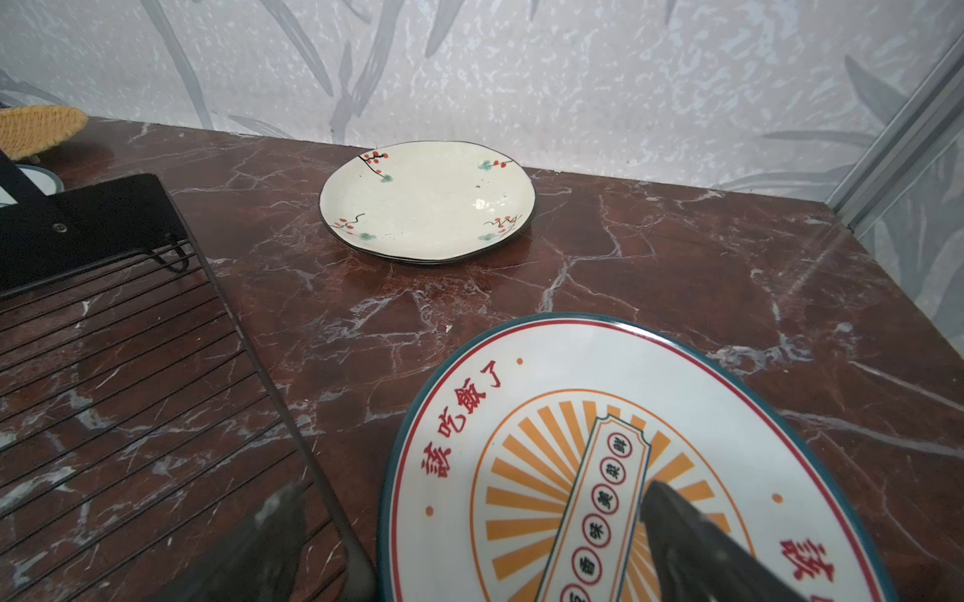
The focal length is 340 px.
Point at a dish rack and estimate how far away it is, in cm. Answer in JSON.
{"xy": [152, 440], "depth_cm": 18.3}
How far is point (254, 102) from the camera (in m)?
0.456
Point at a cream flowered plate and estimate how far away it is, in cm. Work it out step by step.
Pixel: (419, 201)
Edge pixels: (320, 202), (533, 202)
Size in pixels = 533 - 320 = 213 px
Physical size ≈ 19.1 cm
Distance from the camera = focal length * physical size / size in pixels = 340 * 19.1 / 213 = 30.5 cm
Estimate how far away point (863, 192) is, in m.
0.350
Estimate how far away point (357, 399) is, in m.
0.202
